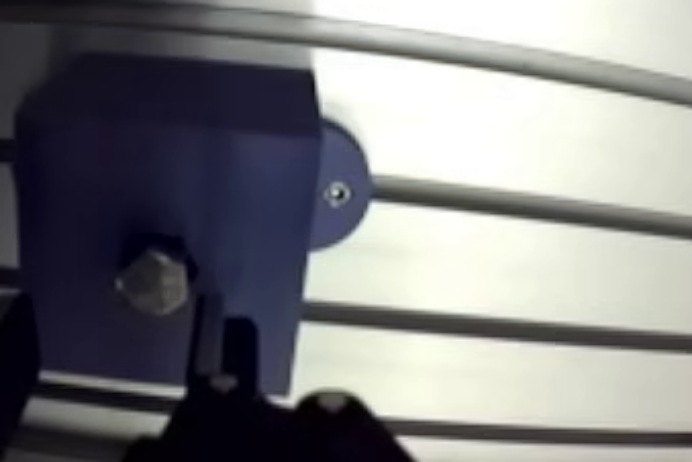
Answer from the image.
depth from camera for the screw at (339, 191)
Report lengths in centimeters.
24.9 centimeters
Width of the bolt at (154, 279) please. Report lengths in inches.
0.7 inches
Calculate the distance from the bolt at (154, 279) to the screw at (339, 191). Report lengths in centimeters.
8.3 centimeters
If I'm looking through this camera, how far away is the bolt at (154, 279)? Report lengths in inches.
7.4 inches
